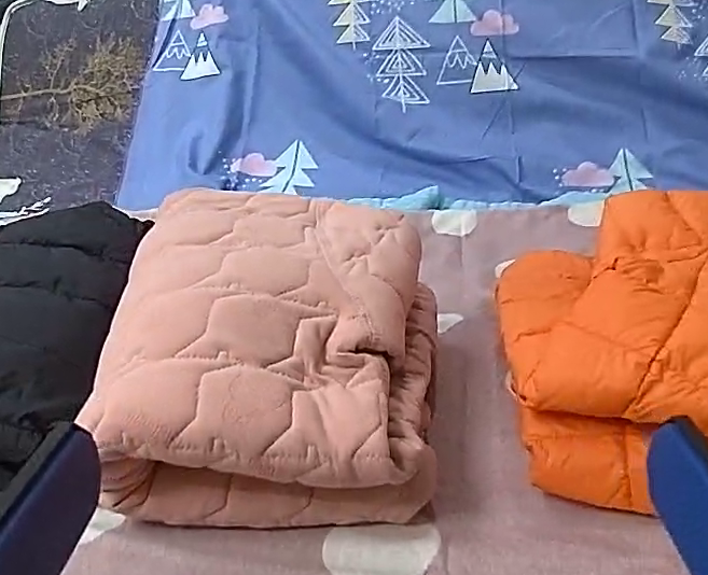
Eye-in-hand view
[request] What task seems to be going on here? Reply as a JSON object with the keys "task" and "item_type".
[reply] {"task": "folding and arranging items", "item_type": "padded clothing or bedding"}
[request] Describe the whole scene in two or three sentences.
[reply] Three padded fabric items lie side by side on a dusty pink cloth with pale spots: a black one on the left, a folded pink quilted one in the middle and a folded orange one on the right. Behind them is a blue fabric printed with trees, mountains and pink clouds, with a dark patterned surface at the upper left. Two dark blue gripper fingers reach in from the lower corners.
[request] i need the depth for the folded black puffer jacket at (1, 334)
[reply] 17.3 inches
